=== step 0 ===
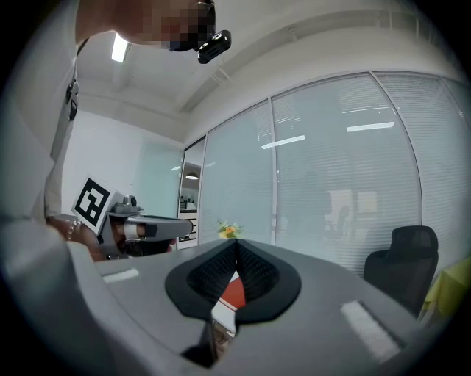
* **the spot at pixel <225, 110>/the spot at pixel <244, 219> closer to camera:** The spot at pixel <244, 219>
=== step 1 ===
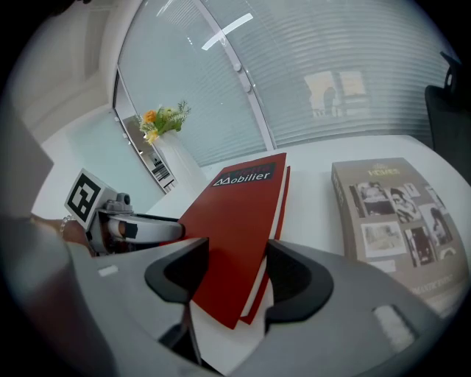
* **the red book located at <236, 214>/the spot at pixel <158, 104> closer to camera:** The red book located at <236, 214>
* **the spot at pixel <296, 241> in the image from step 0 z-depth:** 0.68 meters
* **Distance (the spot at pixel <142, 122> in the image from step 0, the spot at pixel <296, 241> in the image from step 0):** 3.16 meters
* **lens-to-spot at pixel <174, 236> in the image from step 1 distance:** 0.12 meters
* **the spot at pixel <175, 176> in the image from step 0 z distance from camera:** 2.19 meters
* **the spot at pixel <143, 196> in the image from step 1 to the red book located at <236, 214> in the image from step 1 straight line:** 2.07 meters
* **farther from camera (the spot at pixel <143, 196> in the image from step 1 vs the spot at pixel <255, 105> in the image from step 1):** The spot at pixel <143, 196> in the image from step 1
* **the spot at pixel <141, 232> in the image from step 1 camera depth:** 0.10 meters
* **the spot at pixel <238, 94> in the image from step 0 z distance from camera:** 1.45 meters
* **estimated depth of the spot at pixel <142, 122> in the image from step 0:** 1.74 meters
